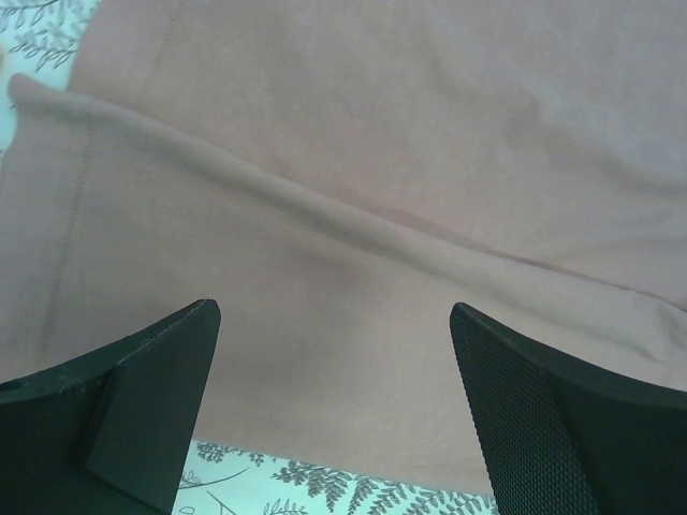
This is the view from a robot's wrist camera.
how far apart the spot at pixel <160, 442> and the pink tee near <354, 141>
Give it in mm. 139 mm.
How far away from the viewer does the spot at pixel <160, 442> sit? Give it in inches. 4.1 in.
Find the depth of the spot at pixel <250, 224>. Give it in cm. 18.5 cm.
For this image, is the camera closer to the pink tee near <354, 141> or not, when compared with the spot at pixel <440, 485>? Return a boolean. True
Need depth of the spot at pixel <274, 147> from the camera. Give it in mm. 179 mm.
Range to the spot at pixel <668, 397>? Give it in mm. 67 mm.
